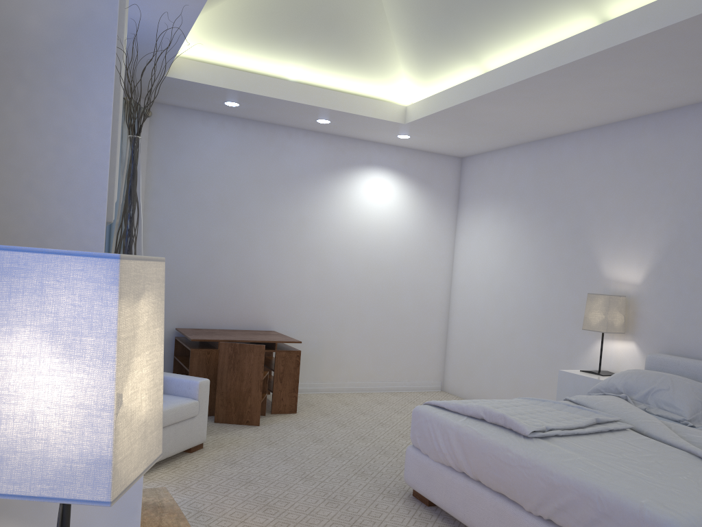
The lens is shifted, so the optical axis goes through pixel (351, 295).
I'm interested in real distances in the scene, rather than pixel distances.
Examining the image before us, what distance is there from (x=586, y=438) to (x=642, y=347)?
1869mm

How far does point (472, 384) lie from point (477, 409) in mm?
3134

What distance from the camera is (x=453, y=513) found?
2.92 m

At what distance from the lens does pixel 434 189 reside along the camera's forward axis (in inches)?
250

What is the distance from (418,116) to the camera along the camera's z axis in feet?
16.4

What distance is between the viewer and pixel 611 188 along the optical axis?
4651 millimetres

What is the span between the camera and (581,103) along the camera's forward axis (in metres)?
4.24

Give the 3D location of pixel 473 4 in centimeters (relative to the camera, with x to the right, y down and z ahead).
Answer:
(78, -187, 389)

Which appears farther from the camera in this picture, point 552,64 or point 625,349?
point 625,349

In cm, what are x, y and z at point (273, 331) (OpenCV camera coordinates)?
(-72, 33, 560)

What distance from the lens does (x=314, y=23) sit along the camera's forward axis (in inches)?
175

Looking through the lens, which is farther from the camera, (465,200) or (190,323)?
(465,200)

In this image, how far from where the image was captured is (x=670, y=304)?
13.6 ft

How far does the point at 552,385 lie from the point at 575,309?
683 mm

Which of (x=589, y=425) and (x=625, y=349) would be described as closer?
(x=589, y=425)

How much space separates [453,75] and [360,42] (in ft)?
2.48

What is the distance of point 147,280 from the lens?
0.87 m

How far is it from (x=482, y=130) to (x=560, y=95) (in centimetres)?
115

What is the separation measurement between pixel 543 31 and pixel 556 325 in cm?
237

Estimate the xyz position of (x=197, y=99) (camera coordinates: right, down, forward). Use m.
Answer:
(-1.24, -1.59, 4.91)

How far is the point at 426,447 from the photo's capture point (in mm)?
3162

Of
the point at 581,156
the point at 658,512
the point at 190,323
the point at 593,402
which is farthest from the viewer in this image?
the point at 190,323

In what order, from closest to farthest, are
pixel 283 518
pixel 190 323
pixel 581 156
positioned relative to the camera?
1. pixel 283 518
2. pixel 581 156
3. pixel 190 323
